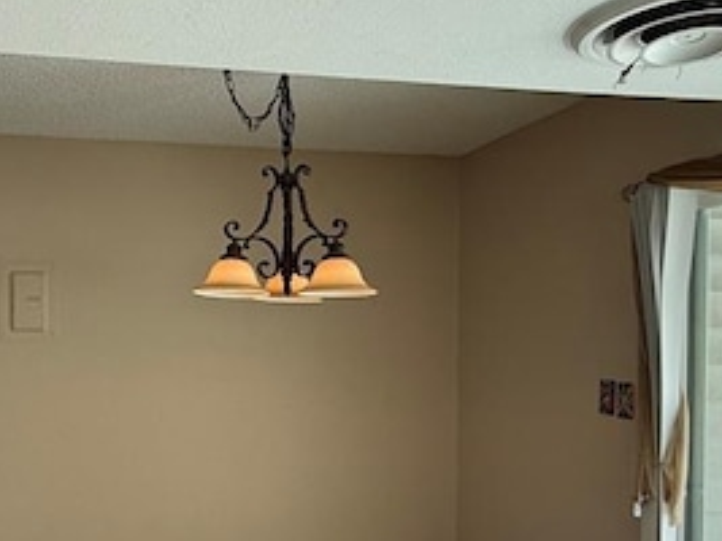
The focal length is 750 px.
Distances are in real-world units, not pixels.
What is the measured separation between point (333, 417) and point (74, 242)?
65.6 inches

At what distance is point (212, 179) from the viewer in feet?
12.9

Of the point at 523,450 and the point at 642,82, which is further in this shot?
the point at 523,450

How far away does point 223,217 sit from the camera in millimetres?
3947

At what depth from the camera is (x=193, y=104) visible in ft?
10.8

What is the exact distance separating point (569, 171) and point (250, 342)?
5.57 feet

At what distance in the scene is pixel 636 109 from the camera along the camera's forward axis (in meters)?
3.18

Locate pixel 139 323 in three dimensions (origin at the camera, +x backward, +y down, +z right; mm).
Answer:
(-3747, 274, -1155)

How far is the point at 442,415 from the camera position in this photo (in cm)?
430

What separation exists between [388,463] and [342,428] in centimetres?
33

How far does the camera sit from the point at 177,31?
153 centimetres

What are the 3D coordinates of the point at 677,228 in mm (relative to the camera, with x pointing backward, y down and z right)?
(-2904, -119, 1041)

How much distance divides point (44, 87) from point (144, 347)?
54.8 inches

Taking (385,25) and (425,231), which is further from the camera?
(425,231)

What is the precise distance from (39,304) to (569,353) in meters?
2.48

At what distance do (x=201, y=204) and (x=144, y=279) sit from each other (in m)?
0.50

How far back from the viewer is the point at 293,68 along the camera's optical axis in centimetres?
181

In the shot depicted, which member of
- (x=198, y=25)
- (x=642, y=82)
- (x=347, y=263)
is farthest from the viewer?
(x=347, y=263)

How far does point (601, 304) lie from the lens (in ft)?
10.8

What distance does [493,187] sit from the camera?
411cm

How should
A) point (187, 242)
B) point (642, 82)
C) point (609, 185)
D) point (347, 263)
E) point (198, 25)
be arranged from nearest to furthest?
point (198, 25) < point (642, 82) < point (347, 263) < point (609, 185) < point (187, 242)

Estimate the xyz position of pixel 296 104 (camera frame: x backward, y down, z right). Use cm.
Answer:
(-336, -70, -31)

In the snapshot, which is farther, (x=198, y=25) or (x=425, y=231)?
(x=425, y=231)
